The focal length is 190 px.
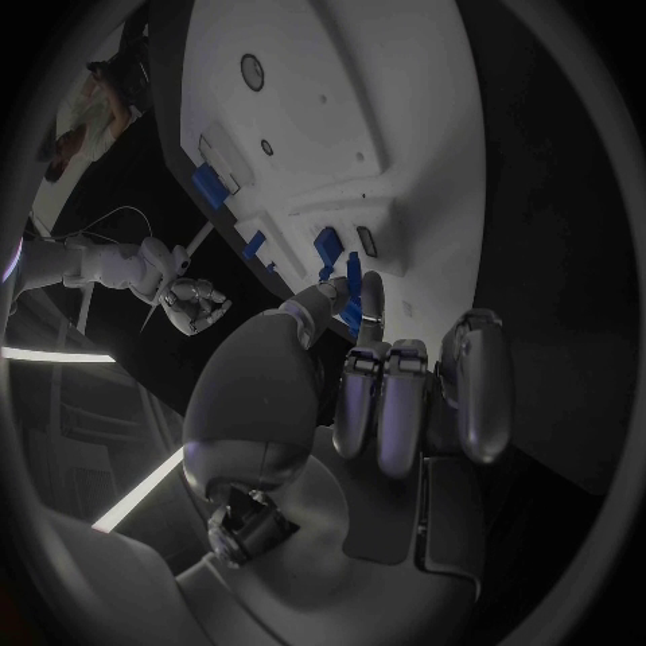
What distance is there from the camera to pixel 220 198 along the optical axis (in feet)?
0.751

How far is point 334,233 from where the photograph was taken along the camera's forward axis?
148 millimetres

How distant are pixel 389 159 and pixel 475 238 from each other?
59 mm

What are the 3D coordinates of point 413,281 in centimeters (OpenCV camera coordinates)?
(7.3, -2.8, 13.9)

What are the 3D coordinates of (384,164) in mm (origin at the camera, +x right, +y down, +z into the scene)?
(31, -68, 80)

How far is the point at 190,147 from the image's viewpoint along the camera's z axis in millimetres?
199

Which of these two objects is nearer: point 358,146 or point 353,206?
point 358,146

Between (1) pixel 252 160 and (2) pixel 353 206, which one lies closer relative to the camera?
(2) pixel 353 206

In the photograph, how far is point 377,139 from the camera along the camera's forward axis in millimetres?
72

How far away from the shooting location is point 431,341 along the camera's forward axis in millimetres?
182

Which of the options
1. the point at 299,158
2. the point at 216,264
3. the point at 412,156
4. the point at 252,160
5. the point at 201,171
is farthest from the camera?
the point at 216,264

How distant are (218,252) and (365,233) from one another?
1.498 m

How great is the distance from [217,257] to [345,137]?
1502mm

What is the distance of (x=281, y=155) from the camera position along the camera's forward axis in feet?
0.375

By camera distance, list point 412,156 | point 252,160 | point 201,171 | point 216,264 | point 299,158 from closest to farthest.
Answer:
1. point 412,156
2. point 299,158
3. point 252,160
4. point 201,171
5. point 216,264

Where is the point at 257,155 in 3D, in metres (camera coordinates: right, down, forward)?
(-0.065, -0.130, 0.140)

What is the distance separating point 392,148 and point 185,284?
0.454 meters

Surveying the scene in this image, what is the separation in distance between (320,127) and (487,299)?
13.9 centimetres

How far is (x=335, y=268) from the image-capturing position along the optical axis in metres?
0.217

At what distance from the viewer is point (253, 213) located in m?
0.249

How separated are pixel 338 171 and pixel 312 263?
0.502 ft

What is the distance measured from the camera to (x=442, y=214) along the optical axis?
0.269 ft

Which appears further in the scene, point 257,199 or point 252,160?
point 257,199
